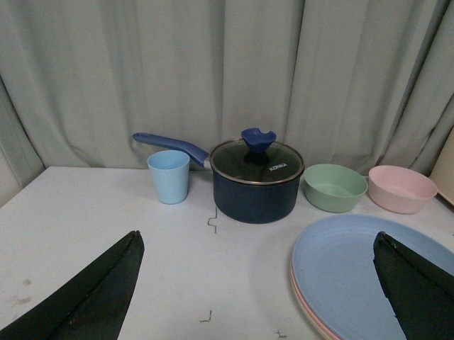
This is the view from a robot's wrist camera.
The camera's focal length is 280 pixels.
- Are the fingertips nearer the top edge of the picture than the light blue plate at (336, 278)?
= yes
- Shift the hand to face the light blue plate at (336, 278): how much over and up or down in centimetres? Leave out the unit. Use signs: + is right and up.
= [+14.3, -25.0]
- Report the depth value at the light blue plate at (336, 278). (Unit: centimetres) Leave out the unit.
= 38.9
